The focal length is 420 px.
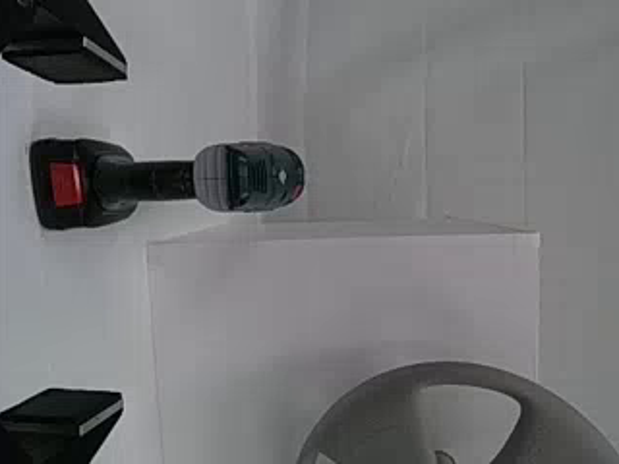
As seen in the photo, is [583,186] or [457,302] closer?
[457,302]

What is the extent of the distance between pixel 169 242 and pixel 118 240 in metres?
0.058

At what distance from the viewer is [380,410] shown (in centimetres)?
33.3

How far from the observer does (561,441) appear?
29.8 centimetres

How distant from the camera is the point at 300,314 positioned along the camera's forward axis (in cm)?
43.4

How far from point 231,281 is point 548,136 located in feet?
2.838

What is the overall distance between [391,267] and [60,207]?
0.291 m

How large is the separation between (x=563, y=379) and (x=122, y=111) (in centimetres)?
108.6

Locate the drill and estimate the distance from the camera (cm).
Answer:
(149, 180), 29.6 cm

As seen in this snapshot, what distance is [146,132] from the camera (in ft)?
1.505

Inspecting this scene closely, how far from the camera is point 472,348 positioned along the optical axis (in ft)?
1.376

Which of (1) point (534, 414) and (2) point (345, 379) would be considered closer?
(1) point (534, 414)

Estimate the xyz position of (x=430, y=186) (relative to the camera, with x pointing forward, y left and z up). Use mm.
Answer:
(978, -287, 107)

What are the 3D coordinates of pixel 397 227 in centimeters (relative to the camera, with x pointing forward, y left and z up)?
(54.6, -11.6, 0.6)

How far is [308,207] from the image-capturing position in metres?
1.003

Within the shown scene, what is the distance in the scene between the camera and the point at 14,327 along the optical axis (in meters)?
0.278

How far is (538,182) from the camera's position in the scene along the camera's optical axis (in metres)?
0.958

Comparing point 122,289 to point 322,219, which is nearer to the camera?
point 122,289

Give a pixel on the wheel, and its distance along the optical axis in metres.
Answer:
(372, 410), 0.336 metres
